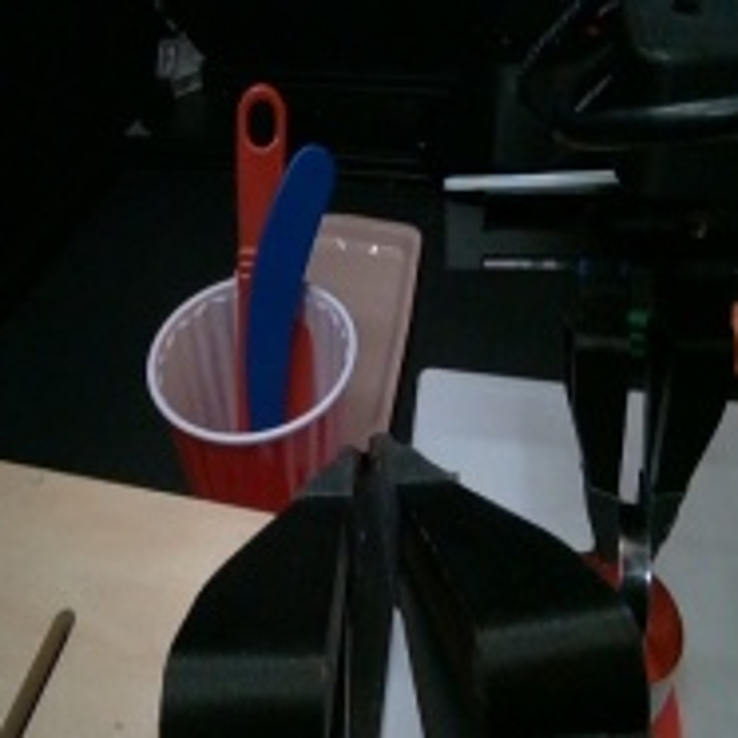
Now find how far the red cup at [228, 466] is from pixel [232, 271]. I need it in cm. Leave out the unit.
28.8
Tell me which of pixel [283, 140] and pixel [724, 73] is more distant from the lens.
pixel [283, 140]
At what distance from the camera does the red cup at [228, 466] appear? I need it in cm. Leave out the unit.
26.2
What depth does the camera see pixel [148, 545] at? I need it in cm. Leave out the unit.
22.3
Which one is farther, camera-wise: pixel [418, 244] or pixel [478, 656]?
pixel [418, 244]
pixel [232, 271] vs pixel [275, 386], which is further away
pixel [232, 271]
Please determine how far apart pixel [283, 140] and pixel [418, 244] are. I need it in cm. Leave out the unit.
22.4
